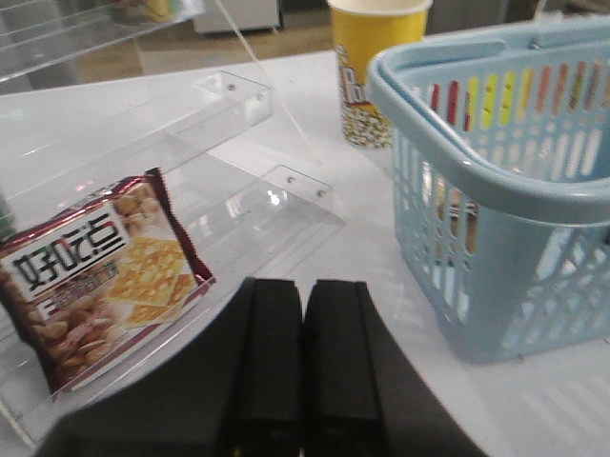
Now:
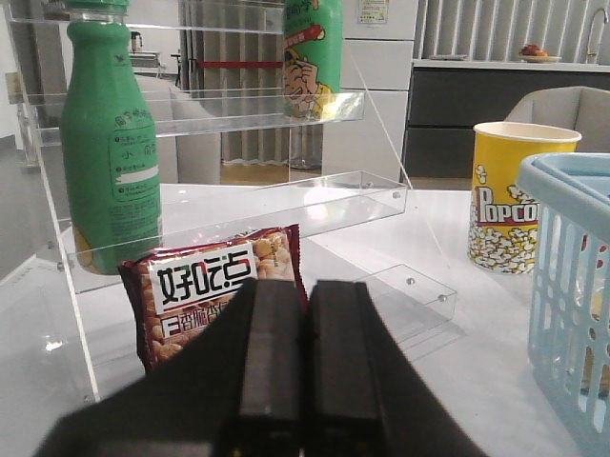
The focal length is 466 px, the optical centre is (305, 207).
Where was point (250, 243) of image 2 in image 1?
[109, 204]
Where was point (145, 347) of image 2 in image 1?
[27, 334]
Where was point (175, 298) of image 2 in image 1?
[43, 281]
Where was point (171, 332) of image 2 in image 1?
[49, 313]
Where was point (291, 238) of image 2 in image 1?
[155, 183]
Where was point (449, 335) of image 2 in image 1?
[329, 228]
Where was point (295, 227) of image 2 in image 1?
[156, 170]
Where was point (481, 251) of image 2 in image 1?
[353, 130]
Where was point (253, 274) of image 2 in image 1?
[121, 234]
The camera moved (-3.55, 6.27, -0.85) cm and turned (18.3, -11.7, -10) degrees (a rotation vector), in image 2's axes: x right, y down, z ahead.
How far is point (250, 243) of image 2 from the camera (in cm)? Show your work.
Match in image 1: (109, 204)
Lens distortion: small
Without the rotation = (109, 204) rotated by (-18.3, 11.7, 10) degrees = (199, 327)
Parallax in y = 327 − 243 = 84 px
Pixels from centre = 327 − 207 = 120 px
Depth = (focal length × move down − pixels from centre × move ahead) ÷ parallax = (466 × 6.27 − 120 × (-0.85)) ÷ 84 = (2921.82 − (-102)) ÷ 84 = 3023.82 ÷ 84 = 36.0 cm
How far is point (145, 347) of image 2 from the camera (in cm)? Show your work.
Match in image 1: (27, 334)
Lens distortion: small
Without the rotation = (27, 334) rotated by (-18.3, 11.7, 10) degrees = (87, 444)
Parallax in y = 444 − 347 = 97 px
Pixels from centre = 444 − 207 = 237 px
Depth = (focal length × move down − pixels from centre × move ahead) ÷ parallax = (466 × 6.27 − 237 × (-0.85)) ÷ 97 = (2921.82 − (-201.45)) ÷ 97 = 3123.27 ÷ 97 = 32.2 cm
